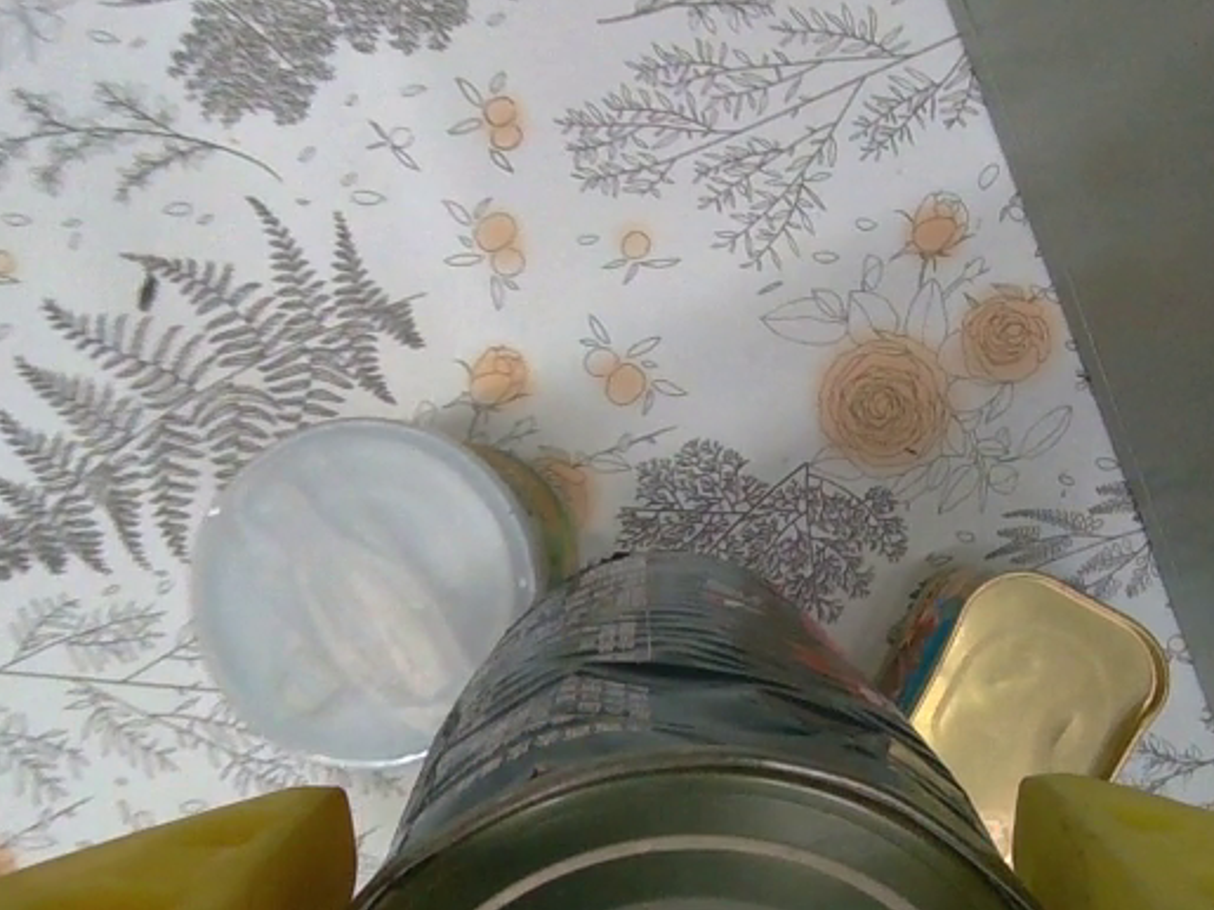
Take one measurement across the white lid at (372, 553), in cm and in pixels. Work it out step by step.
True size ≈ 7.5 cm
Edge pixels: (251, 724), (452, 442)
Apparent size = √((452 - 251)² + (724 - 442)²) = 346 px
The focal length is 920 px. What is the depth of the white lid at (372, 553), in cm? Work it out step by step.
Depth = focal length × true size / apparent size = 920 × 7.5 / 346 = 19.9 cm
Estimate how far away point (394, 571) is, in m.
0.195
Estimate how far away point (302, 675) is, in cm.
19.6
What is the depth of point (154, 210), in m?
0.284
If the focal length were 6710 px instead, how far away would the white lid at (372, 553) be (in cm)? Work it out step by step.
Depth = focal length × true size / apparent size = 6710 × 7.5 / 346 = 145.4 cm
